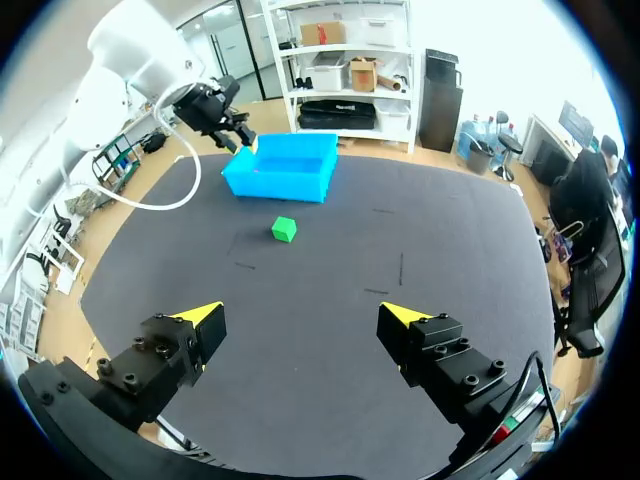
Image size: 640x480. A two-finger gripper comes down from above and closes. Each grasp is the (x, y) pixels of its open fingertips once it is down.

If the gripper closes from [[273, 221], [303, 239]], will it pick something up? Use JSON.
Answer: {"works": true}

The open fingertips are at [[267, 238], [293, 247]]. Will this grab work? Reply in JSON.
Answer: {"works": false, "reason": "slips"}

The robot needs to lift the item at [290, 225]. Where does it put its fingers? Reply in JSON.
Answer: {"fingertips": [[276, 247], [294, 217]]}

